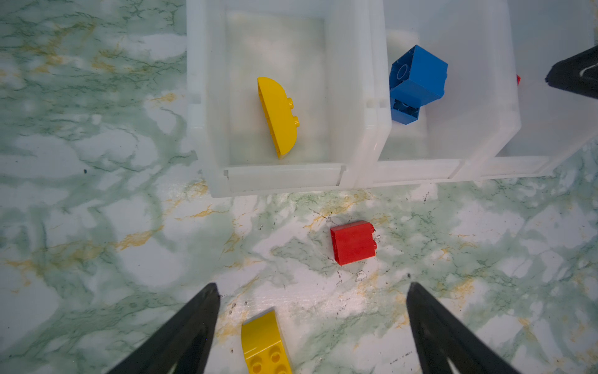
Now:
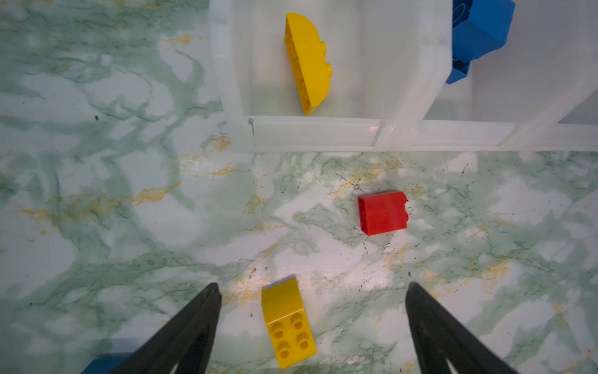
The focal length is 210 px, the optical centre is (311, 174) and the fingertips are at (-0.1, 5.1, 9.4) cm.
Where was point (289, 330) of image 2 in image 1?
[267, 364]
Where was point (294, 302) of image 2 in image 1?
[272, 334]
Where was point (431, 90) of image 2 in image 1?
[379, 140]
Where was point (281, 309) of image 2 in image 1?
[260, 342]
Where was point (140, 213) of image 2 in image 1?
[123, 257]
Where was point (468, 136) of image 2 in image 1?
[421, 172]
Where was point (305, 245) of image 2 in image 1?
[283, 278]
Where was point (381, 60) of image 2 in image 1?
[341, 111]
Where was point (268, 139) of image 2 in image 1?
[242, 186]
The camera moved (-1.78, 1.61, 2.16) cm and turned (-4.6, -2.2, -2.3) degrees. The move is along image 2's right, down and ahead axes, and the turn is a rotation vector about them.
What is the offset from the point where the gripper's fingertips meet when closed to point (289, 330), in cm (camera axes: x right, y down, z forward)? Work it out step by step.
Match in image 1: (267, 364)
Lens distortion: small
Corrected for the turn = (267, 364) rotated by (4.6, 2.2, 2.3) degrees = (271, 333)
Shift in x = 271 − 289 = -18 px
Pixels from centre = 271 − 311 = -40 px
Depth = (focal length × move right − pixels from centre × move ahead) / shift = (210 × (-1.78) − (-40) × 2.16) / (-18) = (-373.8 − (-86.4)) / (-18) = -287.4 / (-18) = 16.0 cm
Right of the camera ≈ -1.7 cm
Down from the camera ≈ 11.2 cm
Offset = (right, down, depth) − fingertips = (-1.7, 11.2, 16.0) − (-0.1, 5.1, 9.4) = (-1.6, 6.1, 6.6) cm
Between the fingers? no
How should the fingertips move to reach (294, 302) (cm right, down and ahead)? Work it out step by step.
Match in image 1: (272, 334)
Lens distortion: small
Corrected for the turn = (272, 334) rotated by (4.6, 2.2, 2.3) degrees = (277, 307)
Shift in x = 277 − 294 = -17 px
Pixels from centre = 277 − 311 = -34 px
Depth = (focal length × move right − pixels from centre × move ahead) / shift = (210 × (-1.78) − (-34) × 2.16) / (-17) = (-373.8 − (-73.44)) / (-17) = -300.36 / (-17) = 17.7 cm
Right of the camera ≈ -1.4 cm
Down from the camera ≈ 10.1 cm
Offset = (right, down, depth) − fingertips = (-1.4, 10.1, 17.7) − (-0.1, 5.1, 9.4) = (-1.3, 5.0, 8.3) cm
Between the fingers? no
